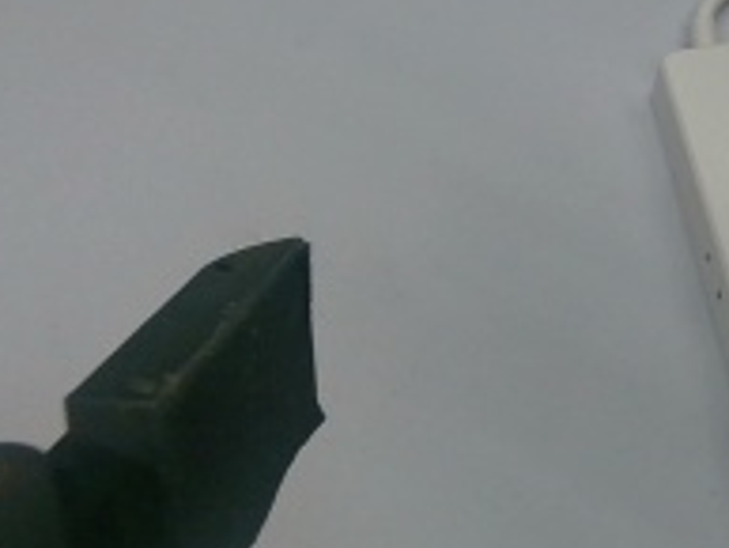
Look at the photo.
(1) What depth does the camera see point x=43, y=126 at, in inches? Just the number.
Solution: 12.7
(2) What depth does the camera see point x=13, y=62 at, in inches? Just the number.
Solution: 13.3
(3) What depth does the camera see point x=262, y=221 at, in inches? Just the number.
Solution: 11.4
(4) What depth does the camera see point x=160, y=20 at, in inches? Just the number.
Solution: 13.1
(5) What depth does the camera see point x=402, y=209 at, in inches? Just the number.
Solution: 11.0
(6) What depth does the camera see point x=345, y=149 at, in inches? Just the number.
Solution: 11.6
